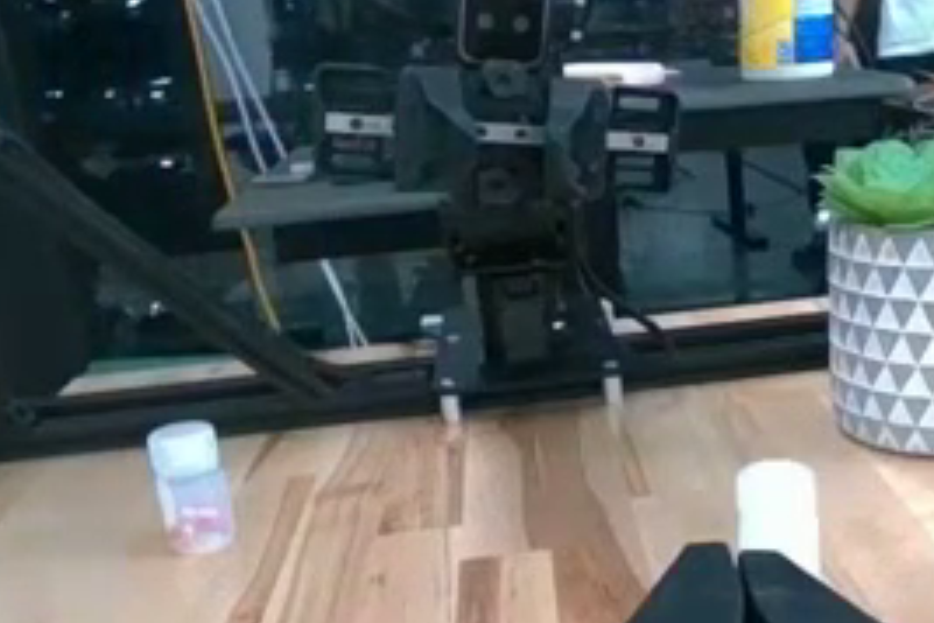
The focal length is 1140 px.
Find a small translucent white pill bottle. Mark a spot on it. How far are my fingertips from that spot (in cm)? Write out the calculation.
Where the fingertips would meet: at (745, 590), depth ≈ 10.9 cm
Small translucent white pill bottle: at (183, 446), depth ≈ 57.2 cm
Ahead = object depth − fingertip depth = 57.2 − 10.9 = 46.3 cm
Right of the fingertips ≈ -23.9 cm
Down from the fingertips ≈ 0.7 cm
Distance = √(ahead² + right² + down²) = √(46.3² + (-23.9)² + 0.7²) = 52.1 cm
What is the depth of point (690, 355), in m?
0.818
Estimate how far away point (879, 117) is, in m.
1.321
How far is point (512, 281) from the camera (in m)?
0.749
